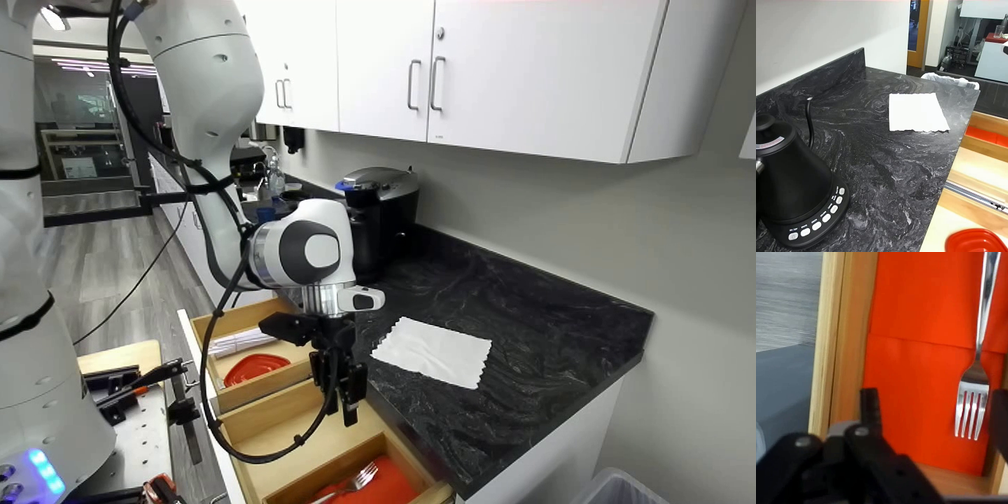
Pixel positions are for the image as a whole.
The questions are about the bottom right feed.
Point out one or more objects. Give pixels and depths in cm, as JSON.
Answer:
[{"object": "outer wall", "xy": [833, 290], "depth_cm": 30.6}, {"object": "fork", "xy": [984, 318], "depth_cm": 33.7}, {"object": "grey trash bin", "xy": [765, 384], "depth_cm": 71.9}]

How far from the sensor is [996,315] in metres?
0.336

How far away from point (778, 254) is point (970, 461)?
1003mm

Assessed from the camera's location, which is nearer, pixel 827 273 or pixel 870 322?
pixel 827 273

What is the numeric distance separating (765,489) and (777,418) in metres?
0.484

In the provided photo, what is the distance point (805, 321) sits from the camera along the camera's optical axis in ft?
3.915

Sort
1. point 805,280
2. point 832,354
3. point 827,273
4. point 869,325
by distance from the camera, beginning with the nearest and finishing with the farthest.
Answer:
point 827,273 < point 832,354 < point 869,325 < point 805,280

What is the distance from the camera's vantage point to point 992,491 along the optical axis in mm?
335

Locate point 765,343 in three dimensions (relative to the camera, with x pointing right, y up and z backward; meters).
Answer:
(-0.387, 0.112, -1.251)

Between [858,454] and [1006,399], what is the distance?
2.88 inches

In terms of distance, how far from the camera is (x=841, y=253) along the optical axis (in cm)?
30.4

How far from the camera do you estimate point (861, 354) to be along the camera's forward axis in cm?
37.5

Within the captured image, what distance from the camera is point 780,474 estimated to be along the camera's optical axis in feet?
0.331

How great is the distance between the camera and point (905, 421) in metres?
0.383

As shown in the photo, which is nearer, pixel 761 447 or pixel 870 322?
pixel 870 322

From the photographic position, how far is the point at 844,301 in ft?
1.061

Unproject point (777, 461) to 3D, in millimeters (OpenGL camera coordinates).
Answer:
(-29, -23, -106)

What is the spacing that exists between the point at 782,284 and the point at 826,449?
1147mm
